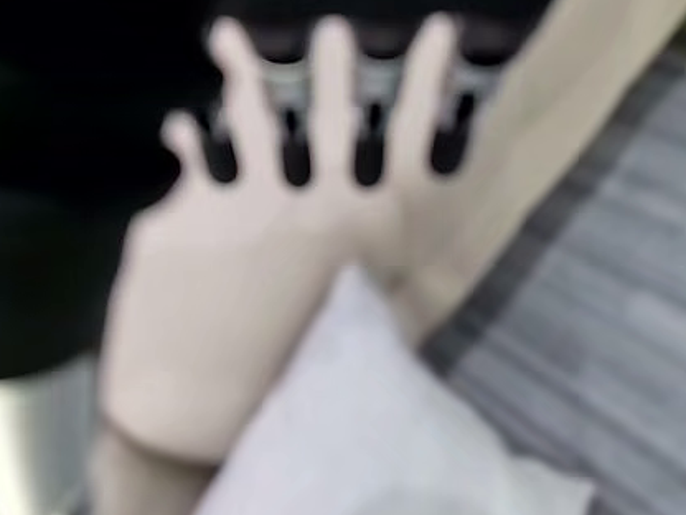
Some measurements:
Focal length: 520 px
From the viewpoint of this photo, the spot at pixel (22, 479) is 10 cm away.
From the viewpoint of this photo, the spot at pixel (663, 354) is 57 cm away.
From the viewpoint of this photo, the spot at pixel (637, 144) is 66 cm away.
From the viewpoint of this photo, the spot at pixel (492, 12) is 7 cm away.
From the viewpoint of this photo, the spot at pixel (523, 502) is 44 cm away.
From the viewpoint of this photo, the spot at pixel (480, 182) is 52 cm away.
